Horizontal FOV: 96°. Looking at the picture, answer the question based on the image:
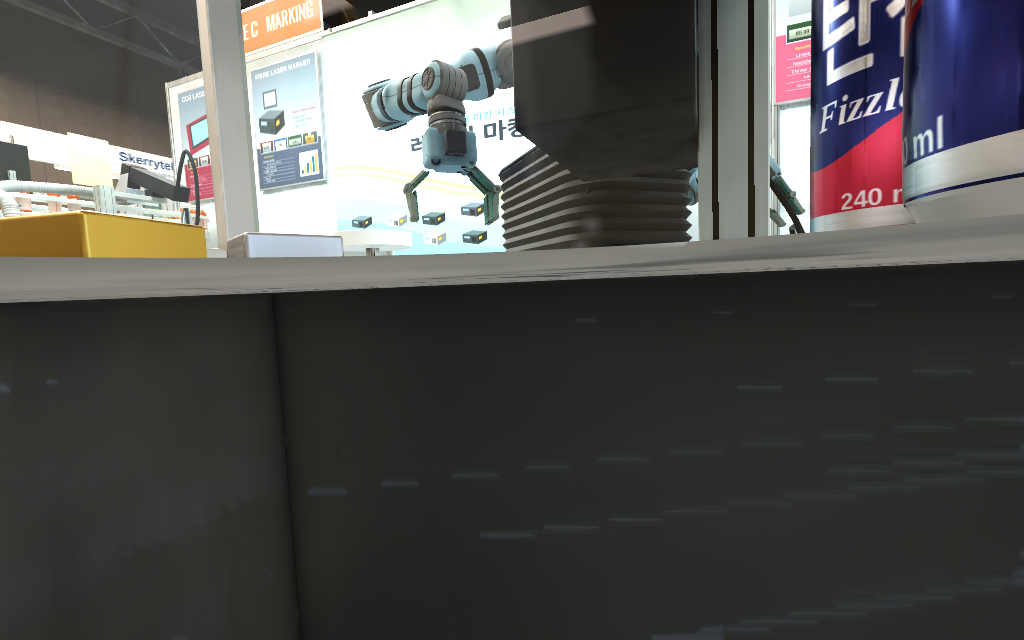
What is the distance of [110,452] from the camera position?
0.283 metres

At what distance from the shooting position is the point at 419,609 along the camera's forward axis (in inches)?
14.09

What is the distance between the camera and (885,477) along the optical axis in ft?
0.766

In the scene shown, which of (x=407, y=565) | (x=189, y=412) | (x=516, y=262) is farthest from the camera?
(x=407, y=565)

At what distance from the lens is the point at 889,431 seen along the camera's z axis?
231 millimetres

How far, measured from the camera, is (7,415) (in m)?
0.241

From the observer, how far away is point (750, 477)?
0.846 ft

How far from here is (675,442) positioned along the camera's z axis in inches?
10.71

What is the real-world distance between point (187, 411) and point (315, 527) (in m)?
0.146

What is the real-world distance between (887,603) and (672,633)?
0.115 metres

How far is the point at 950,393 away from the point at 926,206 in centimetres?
20.2

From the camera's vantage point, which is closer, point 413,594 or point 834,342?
point 834,342

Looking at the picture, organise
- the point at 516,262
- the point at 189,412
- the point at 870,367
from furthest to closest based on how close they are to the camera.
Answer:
the point at 189,412 > the point at 870,367 > the point at 516,262

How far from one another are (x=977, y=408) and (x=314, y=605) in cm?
48.2

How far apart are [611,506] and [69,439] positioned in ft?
1.058

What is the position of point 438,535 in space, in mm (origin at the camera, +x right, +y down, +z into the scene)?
(-55, 162, 345)

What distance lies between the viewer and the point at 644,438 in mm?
279

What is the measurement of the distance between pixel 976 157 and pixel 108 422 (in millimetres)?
393

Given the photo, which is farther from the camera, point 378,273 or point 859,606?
point 859,606

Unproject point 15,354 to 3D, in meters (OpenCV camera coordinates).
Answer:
(-0.264, 0.018, 0.244)

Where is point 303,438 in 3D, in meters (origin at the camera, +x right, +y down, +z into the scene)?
(-0.177, 0.101, 0.390)

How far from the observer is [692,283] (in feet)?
0.855

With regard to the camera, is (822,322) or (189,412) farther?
(189,412)
